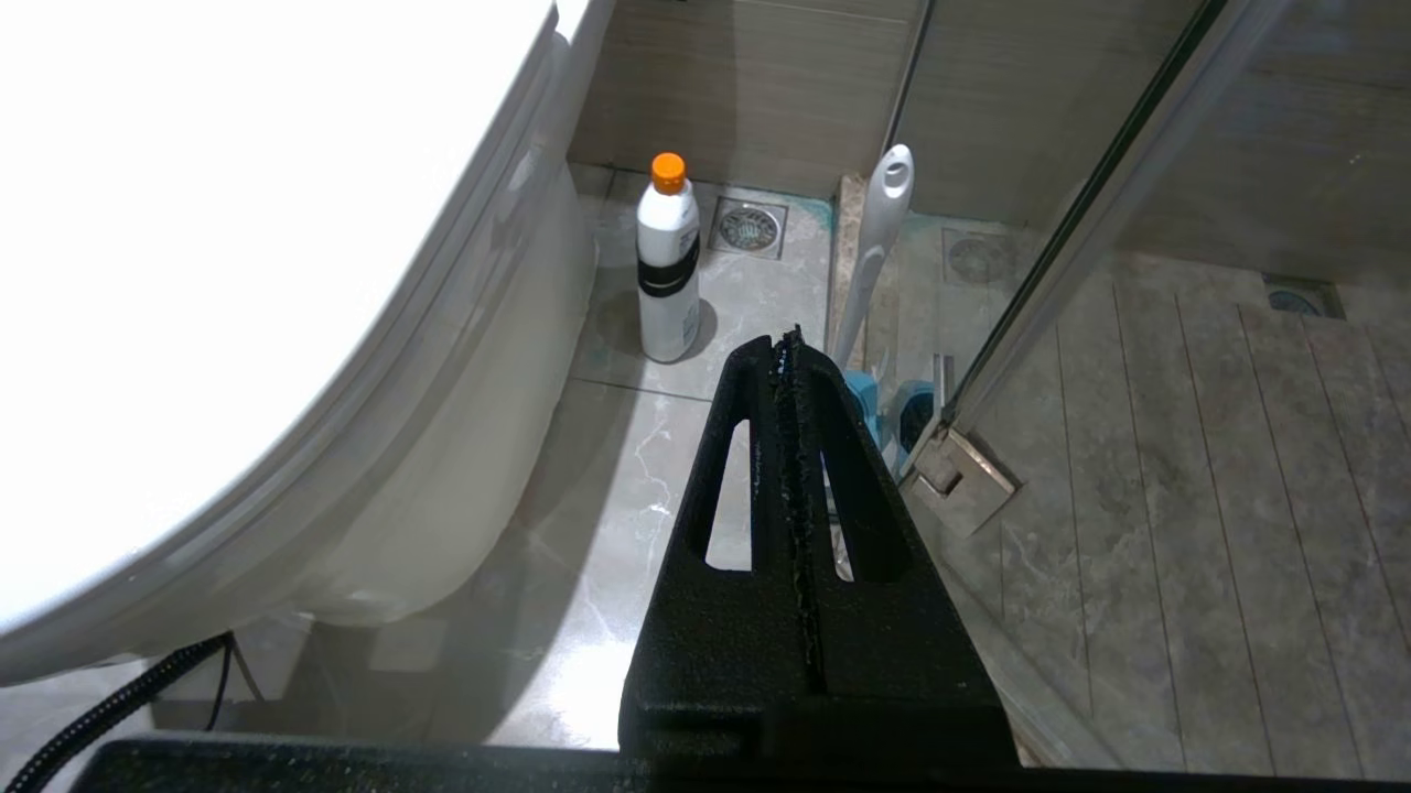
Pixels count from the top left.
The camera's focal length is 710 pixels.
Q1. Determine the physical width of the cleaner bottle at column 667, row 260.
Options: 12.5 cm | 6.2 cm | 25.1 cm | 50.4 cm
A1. 6.2 cm

